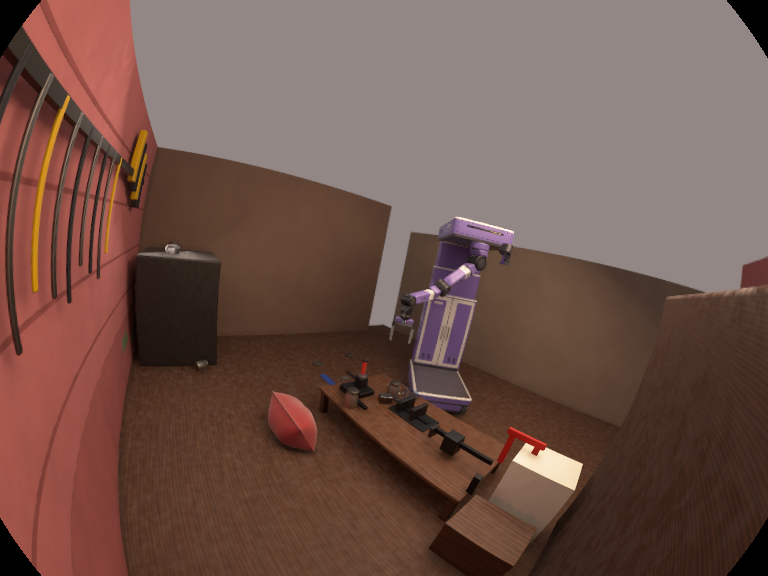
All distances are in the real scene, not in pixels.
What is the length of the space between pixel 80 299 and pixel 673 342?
2.190m

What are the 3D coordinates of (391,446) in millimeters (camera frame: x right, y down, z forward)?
(42, 883, 1326)

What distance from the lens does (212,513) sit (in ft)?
2.431

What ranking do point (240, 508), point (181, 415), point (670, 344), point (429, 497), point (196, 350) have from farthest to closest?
1. point (196, 350)
2. point (181, 415)
3. point (429, 497)
4. point (240, 508)
5. point (670, 344)

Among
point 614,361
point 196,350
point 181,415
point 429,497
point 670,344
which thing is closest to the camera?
point 670,344

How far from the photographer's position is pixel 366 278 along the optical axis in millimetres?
3966

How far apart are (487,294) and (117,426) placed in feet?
12.656

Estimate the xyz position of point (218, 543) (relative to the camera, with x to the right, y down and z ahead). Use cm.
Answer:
(-69.0, 106.6, 60.1)

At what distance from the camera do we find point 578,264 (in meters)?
2.461

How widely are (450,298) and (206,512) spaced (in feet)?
8.226

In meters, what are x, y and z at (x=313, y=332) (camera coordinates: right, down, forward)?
(-0.959, 0.605, 3.553)

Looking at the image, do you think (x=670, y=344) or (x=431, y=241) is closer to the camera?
(x=670, y=344)

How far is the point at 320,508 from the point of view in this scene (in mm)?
992

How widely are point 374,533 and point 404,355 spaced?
99.97 inches

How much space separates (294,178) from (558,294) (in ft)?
10.947

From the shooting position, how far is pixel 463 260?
2.519m

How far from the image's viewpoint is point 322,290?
3.506 meters

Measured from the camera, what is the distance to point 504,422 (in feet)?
6.755

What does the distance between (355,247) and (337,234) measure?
0.354 m

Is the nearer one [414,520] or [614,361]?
[414,520]

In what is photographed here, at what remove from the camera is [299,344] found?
3050 mm

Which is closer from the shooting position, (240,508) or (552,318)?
(240,508)

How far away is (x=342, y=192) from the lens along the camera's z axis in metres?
3.351
